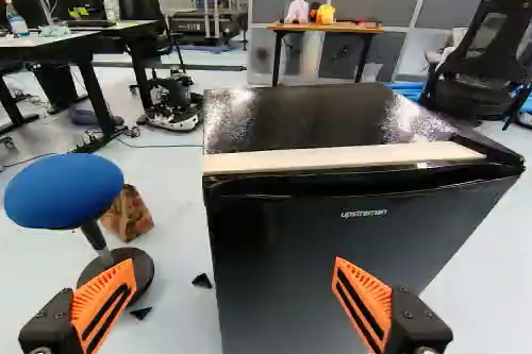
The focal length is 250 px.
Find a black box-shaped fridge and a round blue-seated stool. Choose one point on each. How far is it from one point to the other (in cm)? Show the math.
Black box-shaped fridge: at (319, 173), depth ≈ 33.6 cm
Round blue-seated stool: at (64, 191), depth ≈ 64.6 cm
Offset in the image plane ≈ 54.4 cm
Depth offset = 64.6 − 33.6 = 31.0 cm
Distance = √(offset in the image plane² + depth offset²) = √(54.4² + 31.0²) = 62.6 cm
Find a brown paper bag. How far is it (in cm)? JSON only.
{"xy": [128, 218], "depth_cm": 120.6}
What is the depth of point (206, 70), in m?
3.903
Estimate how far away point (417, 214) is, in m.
0.385
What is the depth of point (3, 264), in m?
1.216
